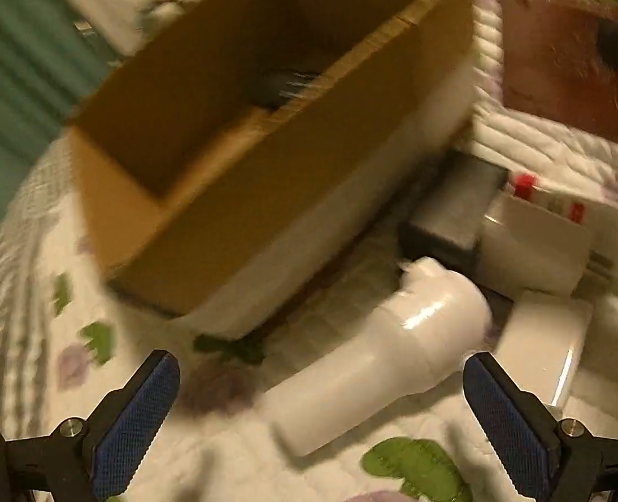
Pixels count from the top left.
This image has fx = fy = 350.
What's the range from the camera to the point at (410, 275) in inches?
6 inches
The point at (486, 113) vs the point at (514, 344): is the first one nearer the camera? True or false?
False
Tell me how far into the scene the point at (112, 163) sits, measured from the camera. Answer in inches.
9 inches
How far away does the point at (526, 315) sit from the point where this was shot in inches?
5 inches
Guess how far the point at (378, 357) is from the lens. Answer in inches.
5 inches
